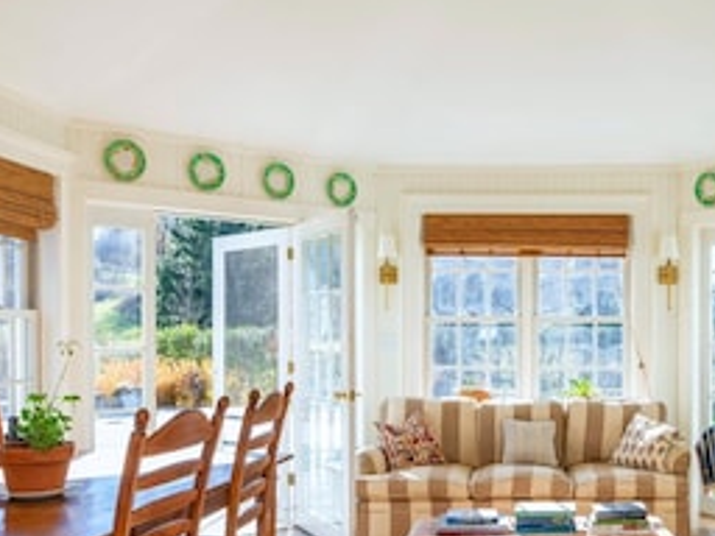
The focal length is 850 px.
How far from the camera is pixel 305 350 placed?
5.24 metres

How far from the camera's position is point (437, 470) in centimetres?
482

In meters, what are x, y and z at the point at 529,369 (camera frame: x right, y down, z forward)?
(1.17, 0.69, 5.64)

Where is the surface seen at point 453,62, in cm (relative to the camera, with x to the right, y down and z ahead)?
(56, -113, 483)

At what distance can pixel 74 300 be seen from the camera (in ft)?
16.0

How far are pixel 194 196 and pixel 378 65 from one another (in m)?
1.33

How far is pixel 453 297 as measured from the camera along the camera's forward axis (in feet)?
19.0

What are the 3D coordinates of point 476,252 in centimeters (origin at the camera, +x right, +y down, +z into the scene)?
(80, -10, 567)

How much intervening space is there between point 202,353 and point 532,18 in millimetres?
6482

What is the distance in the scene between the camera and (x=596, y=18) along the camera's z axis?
4347 millimetres

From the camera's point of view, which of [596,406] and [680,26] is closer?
[680,26]

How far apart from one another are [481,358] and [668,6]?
2.58 metres

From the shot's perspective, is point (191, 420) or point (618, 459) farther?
point (618, 459)

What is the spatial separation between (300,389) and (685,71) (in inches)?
114

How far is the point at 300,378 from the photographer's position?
5301 mm

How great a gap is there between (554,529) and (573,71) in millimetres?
2535

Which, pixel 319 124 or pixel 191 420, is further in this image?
pixel 319 124

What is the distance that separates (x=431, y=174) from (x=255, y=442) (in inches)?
124

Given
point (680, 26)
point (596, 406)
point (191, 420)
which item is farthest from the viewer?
point (596, 406)

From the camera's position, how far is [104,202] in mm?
5097

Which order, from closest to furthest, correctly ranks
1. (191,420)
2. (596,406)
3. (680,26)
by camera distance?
(191,420)
(680,26)
(596,406)

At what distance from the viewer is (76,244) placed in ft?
16.2

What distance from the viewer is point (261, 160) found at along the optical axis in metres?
5.50
